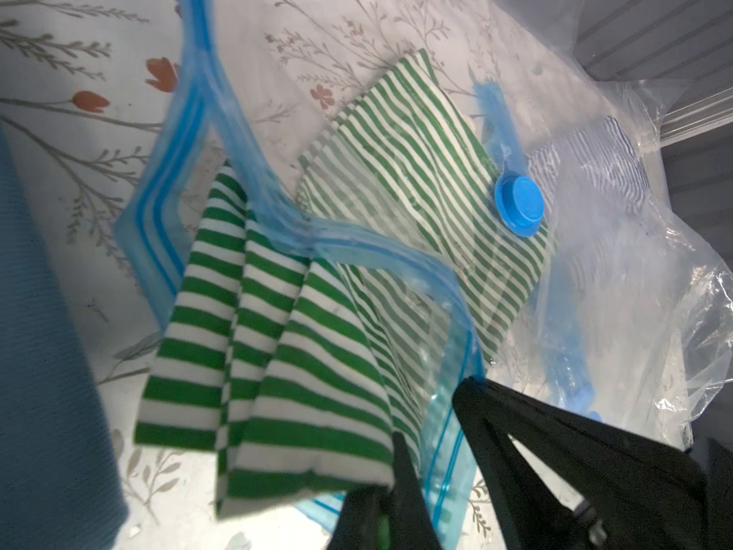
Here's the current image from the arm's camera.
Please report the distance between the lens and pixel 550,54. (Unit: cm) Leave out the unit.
35.1
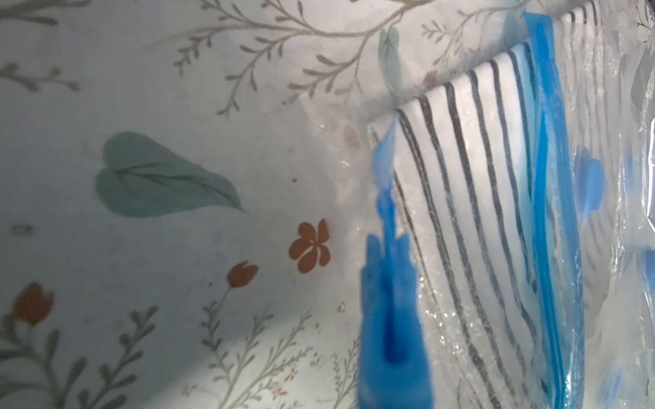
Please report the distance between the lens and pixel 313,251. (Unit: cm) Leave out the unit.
12.0
